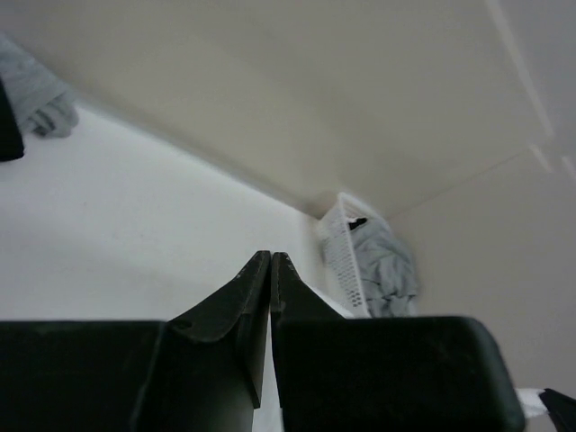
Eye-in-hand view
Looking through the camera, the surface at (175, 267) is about 56.3 centimetres away.
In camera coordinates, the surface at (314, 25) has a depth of 51.3 centimetres.
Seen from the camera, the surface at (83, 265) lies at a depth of 46.1 centimetres.
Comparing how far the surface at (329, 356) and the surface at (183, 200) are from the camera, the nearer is the surface at (329, 356).
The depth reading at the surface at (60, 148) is 50.9 centimetres.
